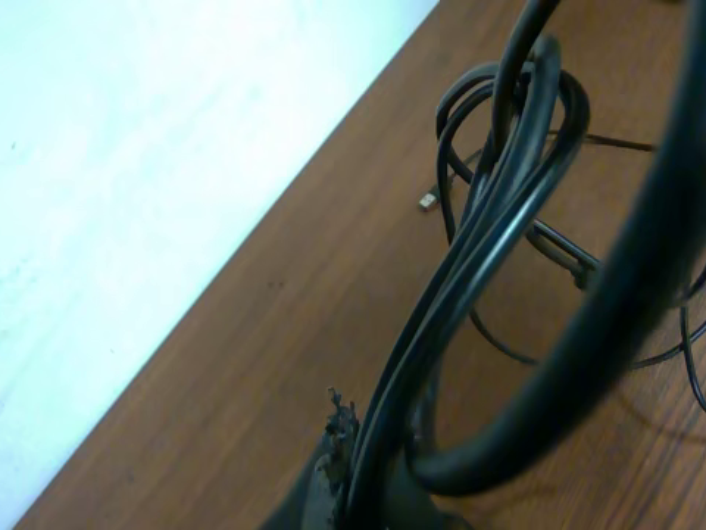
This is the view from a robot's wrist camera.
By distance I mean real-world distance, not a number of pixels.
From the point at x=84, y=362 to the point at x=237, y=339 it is 5.2 inches.
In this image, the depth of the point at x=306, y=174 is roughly 20.2 inches.
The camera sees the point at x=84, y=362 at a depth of 16.6 inches.
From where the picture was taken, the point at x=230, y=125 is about 17.6 inches away.
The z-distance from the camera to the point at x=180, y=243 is 17.7 inches.
